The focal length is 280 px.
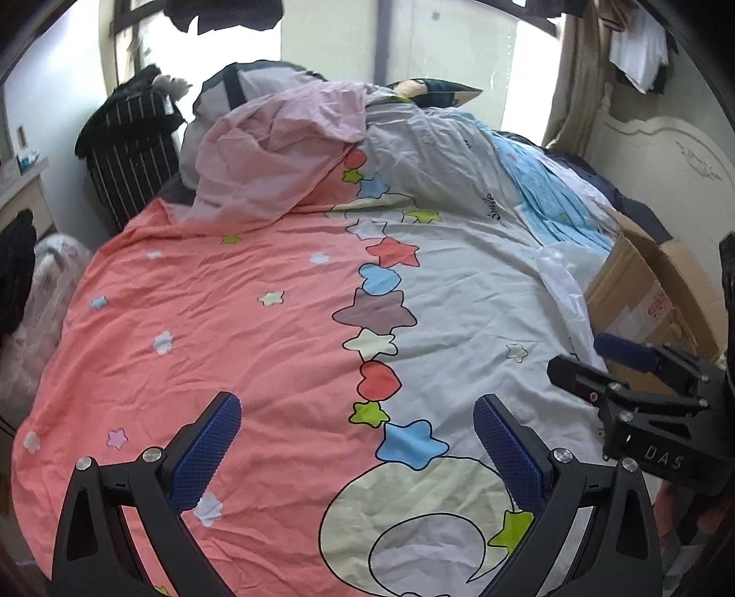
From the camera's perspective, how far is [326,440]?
0.797ft

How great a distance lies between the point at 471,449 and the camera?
0.781 feet

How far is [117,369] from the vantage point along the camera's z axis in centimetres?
25.9

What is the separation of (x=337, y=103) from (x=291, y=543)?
2.191 feet

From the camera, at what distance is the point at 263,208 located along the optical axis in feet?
1.46

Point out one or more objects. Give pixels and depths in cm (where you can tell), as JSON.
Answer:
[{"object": "bedspread", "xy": [285, 331], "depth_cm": 31.4}, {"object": "blown-out window", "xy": [441, 69]}]

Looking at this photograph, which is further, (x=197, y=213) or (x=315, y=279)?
(x=197, y=213)

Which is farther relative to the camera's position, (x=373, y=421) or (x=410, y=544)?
(x=373, y=421)

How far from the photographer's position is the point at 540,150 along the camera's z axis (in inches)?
28.28

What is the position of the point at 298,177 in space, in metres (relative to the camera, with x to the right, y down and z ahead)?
(-0.103, -0.241, 0.448)

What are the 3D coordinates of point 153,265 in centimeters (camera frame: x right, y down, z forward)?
(-33.2, -8.1, 37.0)

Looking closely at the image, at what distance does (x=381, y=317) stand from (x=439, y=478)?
0.637 ft

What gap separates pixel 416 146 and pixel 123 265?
58.5 cm

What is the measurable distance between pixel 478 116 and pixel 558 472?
162.4 cm

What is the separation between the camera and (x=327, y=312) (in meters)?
0.34

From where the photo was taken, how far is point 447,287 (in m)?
0.38

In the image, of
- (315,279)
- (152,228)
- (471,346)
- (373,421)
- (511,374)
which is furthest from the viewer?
(152,228)

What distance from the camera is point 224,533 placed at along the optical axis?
0.17 m
